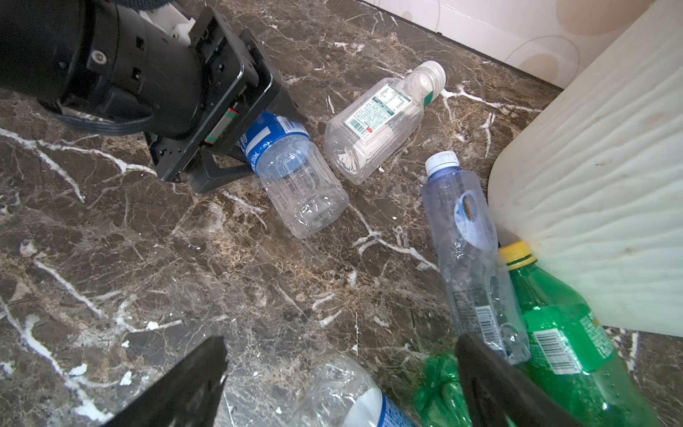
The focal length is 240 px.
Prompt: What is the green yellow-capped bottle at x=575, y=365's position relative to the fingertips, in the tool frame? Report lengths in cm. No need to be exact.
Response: Right 18 cm, down 9 cm, forward 5 cm.

